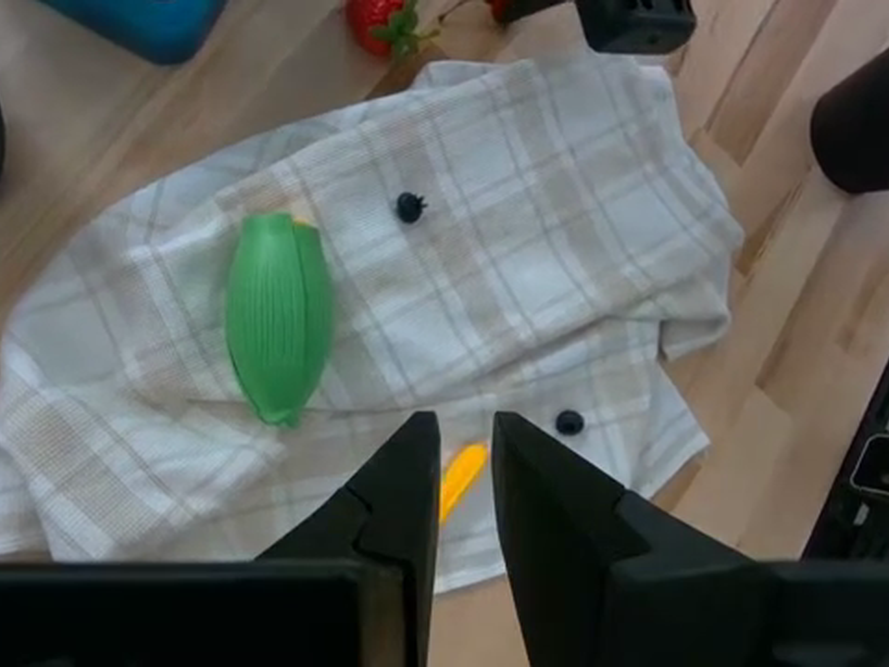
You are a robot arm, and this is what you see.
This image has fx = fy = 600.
To move the green pod located at (278,325) away from the middle of the image, do I slide it left or right? -> left
Pulling a blind down over this picture from the top, which disappears first: the dark berry located at (410,204) or the red strawberry located at (382,43)? -> the red strawberry
If I tell the robot to shift its gripper rightward in the camera frame, will that help it reach the green pod located at (278,325)? -> no
